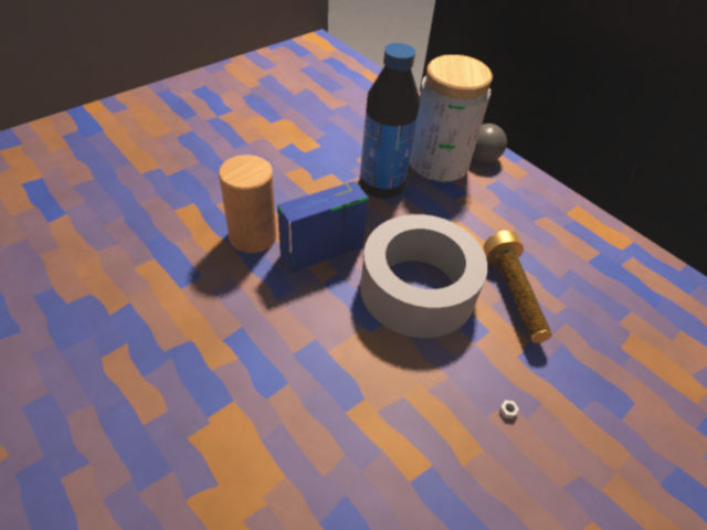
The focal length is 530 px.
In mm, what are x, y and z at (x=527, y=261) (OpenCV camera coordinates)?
(186, -4, 565)

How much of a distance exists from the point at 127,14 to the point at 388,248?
46.2 cm

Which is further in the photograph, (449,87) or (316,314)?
(449,87)

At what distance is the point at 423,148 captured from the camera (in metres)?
0.611

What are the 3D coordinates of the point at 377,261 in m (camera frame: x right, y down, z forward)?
(0.022, -0.004, 0.487)

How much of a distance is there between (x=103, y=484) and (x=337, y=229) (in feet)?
0.951

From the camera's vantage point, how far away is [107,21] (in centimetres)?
65.3

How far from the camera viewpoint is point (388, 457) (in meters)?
0.417

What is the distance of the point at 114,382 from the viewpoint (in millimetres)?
443

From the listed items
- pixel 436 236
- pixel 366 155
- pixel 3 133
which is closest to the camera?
pixel 436 236

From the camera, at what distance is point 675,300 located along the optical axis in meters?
0.542

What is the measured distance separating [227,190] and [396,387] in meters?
0.234

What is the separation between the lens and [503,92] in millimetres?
1017

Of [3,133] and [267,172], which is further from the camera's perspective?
[3,133]

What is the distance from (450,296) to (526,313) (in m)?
0.080

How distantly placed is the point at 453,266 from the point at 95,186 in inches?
16.06

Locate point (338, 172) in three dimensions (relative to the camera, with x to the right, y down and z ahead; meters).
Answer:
(-0.018, -0.112, 0.640)

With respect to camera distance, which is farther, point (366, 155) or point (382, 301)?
point (366, 155)

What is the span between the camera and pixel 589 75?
2.855 feet

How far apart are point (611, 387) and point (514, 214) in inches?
8.76

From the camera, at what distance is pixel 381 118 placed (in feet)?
1.762

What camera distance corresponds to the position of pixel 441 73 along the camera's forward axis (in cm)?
55.9

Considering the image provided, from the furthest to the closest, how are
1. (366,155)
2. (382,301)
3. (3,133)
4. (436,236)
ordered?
(3,133) > (366,155) > (436,236) > (382,301)
